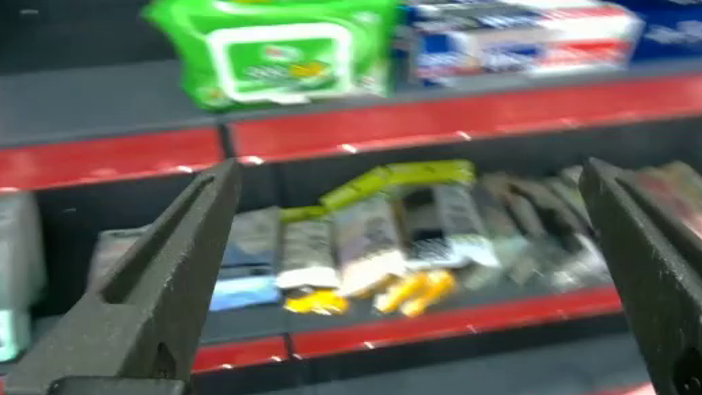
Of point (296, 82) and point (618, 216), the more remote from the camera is point (296, 82).
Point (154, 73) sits 0.50 meters from the camera.
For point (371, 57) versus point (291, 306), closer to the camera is point (371, 57).
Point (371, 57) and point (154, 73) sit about 0.26 meters from each other.
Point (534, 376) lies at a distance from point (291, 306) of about 0.61 meters.
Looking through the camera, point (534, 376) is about 0.99 meters away.
